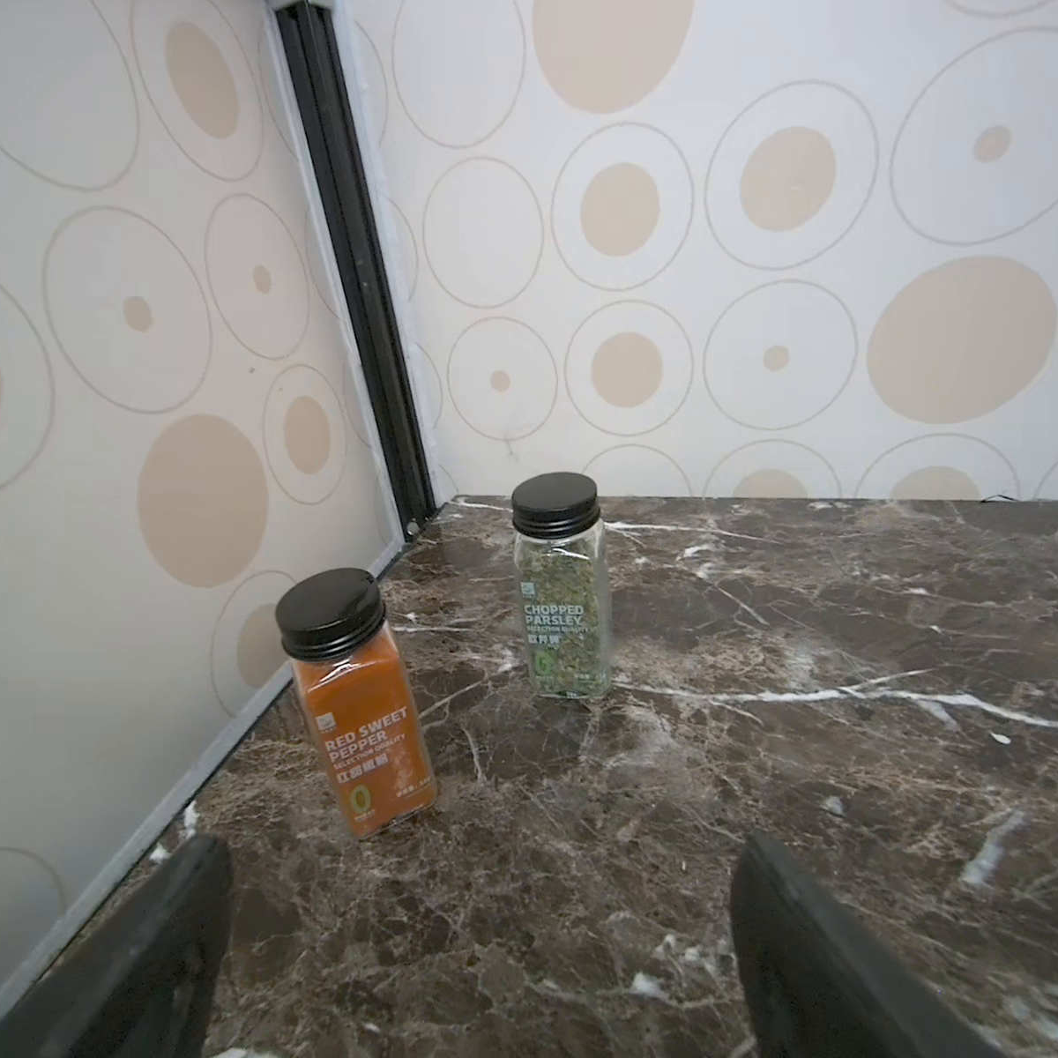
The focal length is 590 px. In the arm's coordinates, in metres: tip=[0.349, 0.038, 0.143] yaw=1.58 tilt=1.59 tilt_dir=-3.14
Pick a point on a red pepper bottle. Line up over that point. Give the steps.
Red pepper bottle: pixel (365, 715)
Where the gripper would land: below the picture
Offset right in the picture ≈ -0.055 m
Offset up in the picture ≈ 0.124 m
Picture right, in the arm's axes = (cos(yaw), sin(yaw)) = (cos(1.58), sin(1.58)) = (-0.009, 1.000)
Picture up, in the arm's axes = (-sin(yaw), cos(yaw)) = (-1.000, -0.009)
Move = offset right × picture right + offset up × picture up = -0.055 × (-0.009, 1.000) + 0.124 × (-1.000, -0.009) = (-0.124, -0.056) m
Goal = tip + move = (0.349, 0.038) + (-0.124, -0.056) = (0.225, -0.018) m
Length of the move = √((-0.124)² + (-0.056)²) = 0.136 m
Lined up already (within 0.02 m)? 0.136 ≥ 0.02, so no
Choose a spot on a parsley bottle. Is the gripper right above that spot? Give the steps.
Parsley bottle: pixel (561, 605)
Where the gripper would land: below the picture
Offset right in the picture ≈ 0.032 m
Offset up in the picture ≈ 0.183 m
Picture right, in the arm's axes = (cos(yaw), sin(yaw)) = (cos(1.58), sin(1.58)) = (-0.009, 1.000)
Picture up, in the arm's axes = (-sin(yaw), cos(yaw)) = (-1.000, -0.009)
Move = offset right × picture right + offset up × picture up = 0.032 × (-0.009, 1.000) + 0.183 × (-1.000, -0.009) = (-0.183, 0.030) m
Goal = tip + move = (0.349, 0.038) + (-0.183, 0.030) = (0.166, 0.068) m
Length of the move = √((-0.183)² + 0.030²) = 0.185 m
Lined up (within 0.02 m)? 0.185 ≥ 0.02, so no
